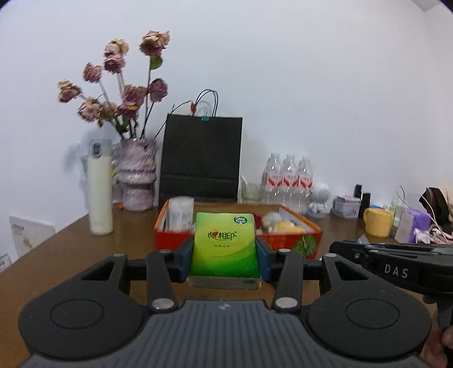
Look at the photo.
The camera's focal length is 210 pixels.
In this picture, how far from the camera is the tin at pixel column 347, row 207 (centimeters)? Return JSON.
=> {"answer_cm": 76.0}
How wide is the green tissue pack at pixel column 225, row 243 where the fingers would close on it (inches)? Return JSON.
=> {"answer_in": 1.6}
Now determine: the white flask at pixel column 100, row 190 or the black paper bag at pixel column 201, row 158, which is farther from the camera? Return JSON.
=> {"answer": "black paper bag"}
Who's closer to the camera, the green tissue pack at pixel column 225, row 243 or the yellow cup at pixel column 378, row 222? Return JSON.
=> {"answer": "green tissue pack"}
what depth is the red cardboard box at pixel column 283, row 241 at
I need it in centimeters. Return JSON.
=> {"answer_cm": 37.8}
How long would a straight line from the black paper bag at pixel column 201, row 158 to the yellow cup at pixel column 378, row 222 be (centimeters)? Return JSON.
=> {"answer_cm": 61.1}
